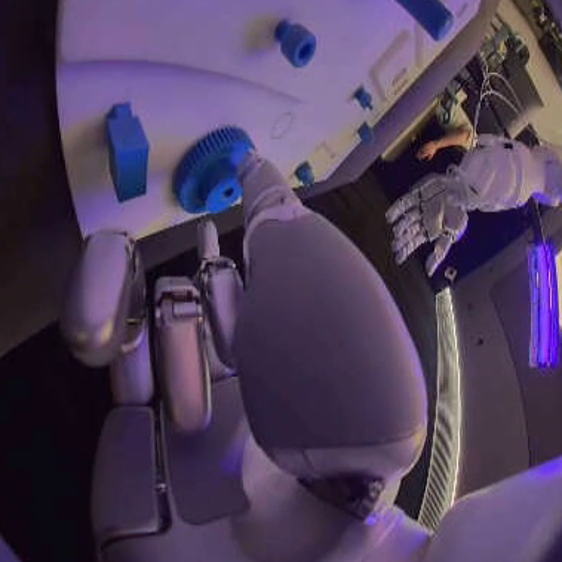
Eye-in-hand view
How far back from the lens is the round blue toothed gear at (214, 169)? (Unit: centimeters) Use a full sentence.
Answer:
The z-distance from the camera to the round blue toothed gear at (214, 169) is 10.5cm.
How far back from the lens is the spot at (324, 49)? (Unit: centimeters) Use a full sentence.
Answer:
The z-distance from the camera to the spot at (324, 49) is 8.6cm.
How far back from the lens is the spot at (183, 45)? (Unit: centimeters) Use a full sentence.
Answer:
The z-distance from the camera to the spot at (183, 45) is 4.0cm.
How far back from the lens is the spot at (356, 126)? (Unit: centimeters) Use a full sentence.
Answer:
The z-distance from the camera to the spot at (356, 126) is 23.9cm.
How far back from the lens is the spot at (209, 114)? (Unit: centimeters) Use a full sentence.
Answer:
The z-distance from the camera to the spot at (209, 114) is 8.5cm.
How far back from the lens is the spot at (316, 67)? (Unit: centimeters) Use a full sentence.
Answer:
The z-distance from the camera to the spot at (316, 67) is 9.7cm.
